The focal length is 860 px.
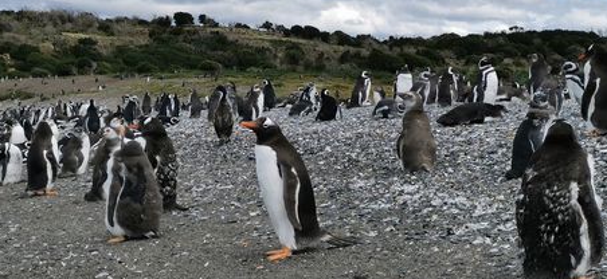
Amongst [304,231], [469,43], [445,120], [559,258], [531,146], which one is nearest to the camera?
[559,258]

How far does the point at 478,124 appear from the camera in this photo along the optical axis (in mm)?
15590

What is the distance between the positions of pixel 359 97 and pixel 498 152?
13527 mm

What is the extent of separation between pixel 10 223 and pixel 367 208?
471 cm

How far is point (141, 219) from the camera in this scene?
9073 millimetres

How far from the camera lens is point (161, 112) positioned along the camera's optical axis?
2904 cm

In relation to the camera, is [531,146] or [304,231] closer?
[304,231]

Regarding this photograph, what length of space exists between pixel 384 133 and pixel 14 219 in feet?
23.1

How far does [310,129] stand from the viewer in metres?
18.8

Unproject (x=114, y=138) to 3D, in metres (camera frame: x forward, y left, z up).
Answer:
(12.15, 2.68, 0.01)

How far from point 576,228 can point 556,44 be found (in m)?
56.2

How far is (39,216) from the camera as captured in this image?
11.5 meters

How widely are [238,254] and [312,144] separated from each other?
7260 millimetres

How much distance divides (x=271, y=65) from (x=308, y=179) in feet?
167

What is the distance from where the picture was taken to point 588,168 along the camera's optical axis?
603cm

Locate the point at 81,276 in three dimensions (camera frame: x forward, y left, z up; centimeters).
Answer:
(781, 204, -126)

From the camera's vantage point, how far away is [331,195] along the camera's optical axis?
1092 centimetres

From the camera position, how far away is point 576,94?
1595cm

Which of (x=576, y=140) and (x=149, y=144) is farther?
(x=149, y=144)

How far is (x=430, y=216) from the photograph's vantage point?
354 inches

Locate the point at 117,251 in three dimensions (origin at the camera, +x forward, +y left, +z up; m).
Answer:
(8.69, 1.89, -1.14)

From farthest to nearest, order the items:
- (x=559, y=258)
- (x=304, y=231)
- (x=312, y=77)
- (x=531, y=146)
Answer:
(x=312, y=77) > (x=531, y=146) > (x=304, y=231) > (x=559, y=258)

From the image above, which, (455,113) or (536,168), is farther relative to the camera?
(455,113)
